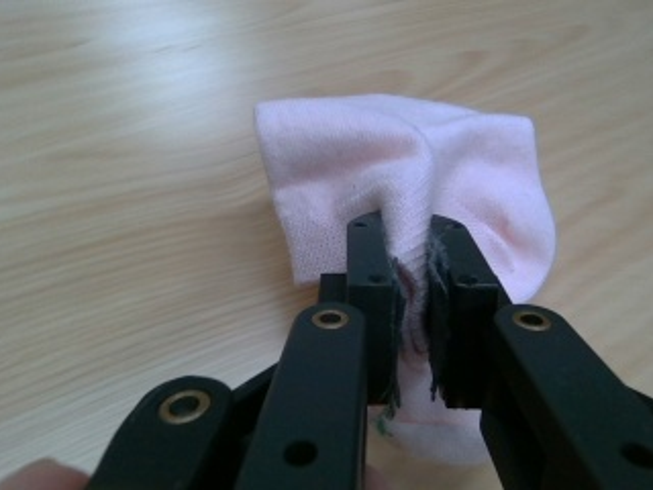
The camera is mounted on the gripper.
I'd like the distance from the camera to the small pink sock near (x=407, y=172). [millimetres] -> 101 mm.
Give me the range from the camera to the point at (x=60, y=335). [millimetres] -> 119 mm.
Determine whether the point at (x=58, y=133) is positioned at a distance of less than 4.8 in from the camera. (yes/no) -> No.
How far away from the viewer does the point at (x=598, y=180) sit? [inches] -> 7.0 in.
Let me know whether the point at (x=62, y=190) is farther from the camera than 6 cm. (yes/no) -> Yes.
